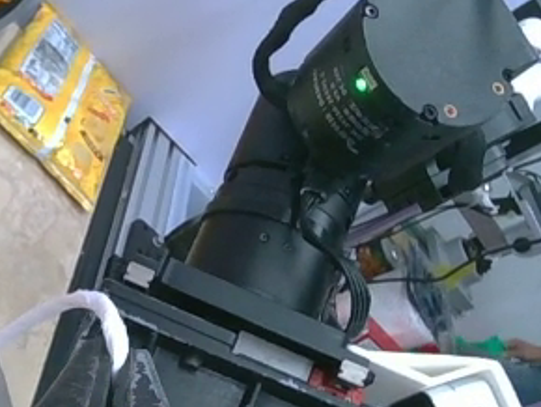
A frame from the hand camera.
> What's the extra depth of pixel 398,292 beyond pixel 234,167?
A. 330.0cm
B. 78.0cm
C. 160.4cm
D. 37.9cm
B
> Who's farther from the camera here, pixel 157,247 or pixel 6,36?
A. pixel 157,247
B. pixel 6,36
B
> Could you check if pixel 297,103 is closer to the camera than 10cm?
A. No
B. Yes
A
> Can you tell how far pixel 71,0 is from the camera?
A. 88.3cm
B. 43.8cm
A
